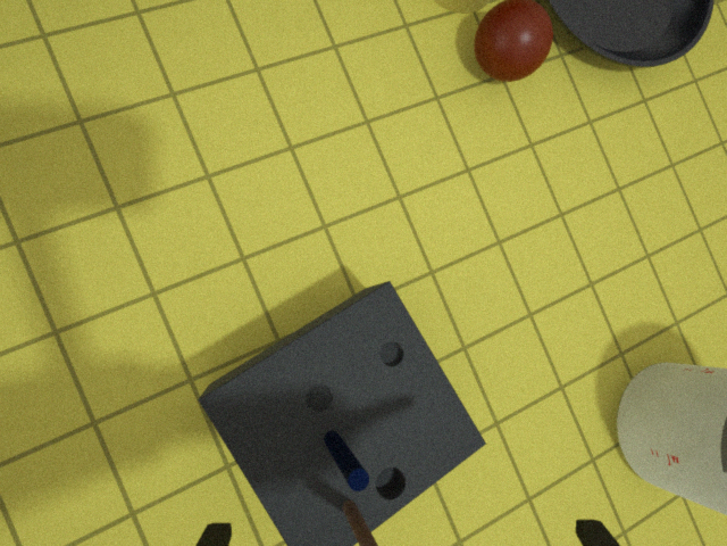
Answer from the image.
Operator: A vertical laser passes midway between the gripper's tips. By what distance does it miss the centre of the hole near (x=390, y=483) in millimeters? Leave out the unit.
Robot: 24
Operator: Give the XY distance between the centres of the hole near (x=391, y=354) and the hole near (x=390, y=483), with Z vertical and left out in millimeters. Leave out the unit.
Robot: 54
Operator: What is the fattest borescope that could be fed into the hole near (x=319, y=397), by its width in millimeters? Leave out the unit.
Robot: 11
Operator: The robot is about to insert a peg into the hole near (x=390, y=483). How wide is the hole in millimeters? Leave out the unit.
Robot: 13
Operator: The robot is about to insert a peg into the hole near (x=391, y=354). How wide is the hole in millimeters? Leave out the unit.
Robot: 11
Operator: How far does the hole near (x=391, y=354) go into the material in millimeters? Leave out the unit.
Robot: 5
